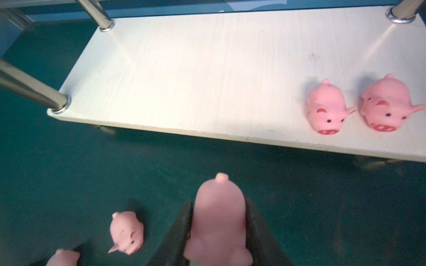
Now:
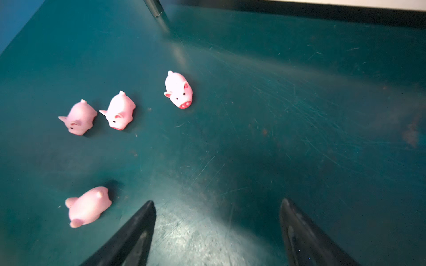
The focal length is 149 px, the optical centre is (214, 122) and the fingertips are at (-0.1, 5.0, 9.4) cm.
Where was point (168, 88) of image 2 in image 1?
[113, 238]
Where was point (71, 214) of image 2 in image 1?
out of view
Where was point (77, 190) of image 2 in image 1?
out of view
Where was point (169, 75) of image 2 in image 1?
[115, 220]
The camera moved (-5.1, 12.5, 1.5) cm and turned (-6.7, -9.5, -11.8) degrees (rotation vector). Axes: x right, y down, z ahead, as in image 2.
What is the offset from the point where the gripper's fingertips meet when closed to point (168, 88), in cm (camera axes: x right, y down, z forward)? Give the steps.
In image 1: (113, 238)
Lens distortion: small, but non-square pixels can throw off triangulation
Depth ≈ 19.7 cm
Right of the camera ≈ -6.1 cm
Down from the camera ≈ -4.3 cm
Offset = (right, down, depth) − fingertips = (-6.1, -4.3, 19.7) − (-0.1, 5.0, 9.4) = (-6.0, -9.3, 10.3) cm
Is that point where the fingertips would close? no
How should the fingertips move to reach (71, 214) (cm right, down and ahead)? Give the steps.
In image 1: out of view, so can't triangulate
Depth ≈ 17.0 cm
Right of the camera ≈ -16.3 cm
Down from the camera ≈ 9.9 cm
Offset = (right, down, depth) − fingertips = (-16.3, 9.9, 17.0) − (-0.1, 5.0, 9.4) = (-16.2, 4.9, 7.6) cm
Is that point where the fingertips would close? no
